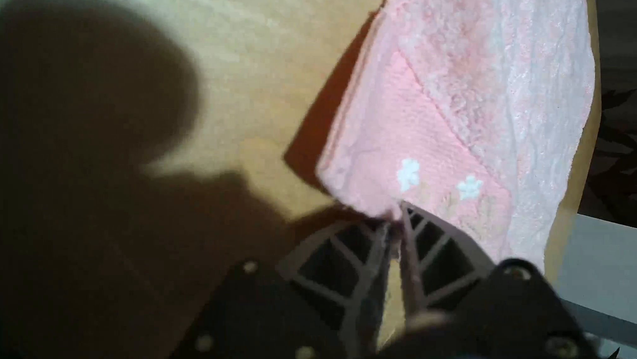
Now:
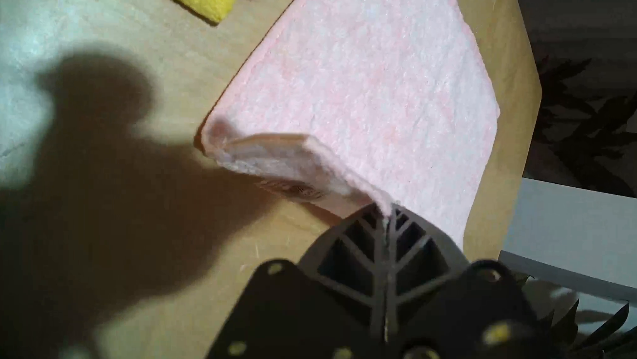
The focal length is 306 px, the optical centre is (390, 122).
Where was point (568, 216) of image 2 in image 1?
[614, 256]
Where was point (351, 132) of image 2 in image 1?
[468, 113]
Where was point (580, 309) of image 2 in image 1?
[602, 356]
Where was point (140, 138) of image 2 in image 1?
[135, 23]
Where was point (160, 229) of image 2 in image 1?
[147, 240]
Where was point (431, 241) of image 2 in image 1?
on the gripper
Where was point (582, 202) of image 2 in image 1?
[631, 242]
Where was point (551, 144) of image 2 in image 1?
[587, 177]
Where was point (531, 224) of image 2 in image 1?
[573, 263]
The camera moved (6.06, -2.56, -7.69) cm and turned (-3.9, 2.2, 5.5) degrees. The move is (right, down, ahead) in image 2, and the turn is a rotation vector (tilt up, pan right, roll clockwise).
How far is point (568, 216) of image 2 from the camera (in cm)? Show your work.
In image 1: (614, 256)
Lens distortion: too large to triangulate
Estimated depth ≈ 73.7 cm
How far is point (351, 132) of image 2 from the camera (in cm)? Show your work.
In image 1: (468, 113)
Lens distortion: small
With the camera's turn undone = (468, 113) rotated by (3.9, -2.2, -5.5) degrees = (454, 85)
Parallax in x = 454 - 351 = 103 px
Pixels from centre = 454 - 390 = 64 px
Depth = (focal length * move right - pixels from centre * move ahead) / parallax = (306 * 6.06 - 64 * (-7.69)) / 103 = (1854.36 - (-492.16)) / 103 = 2346.52 / 103 = 22.8 cm
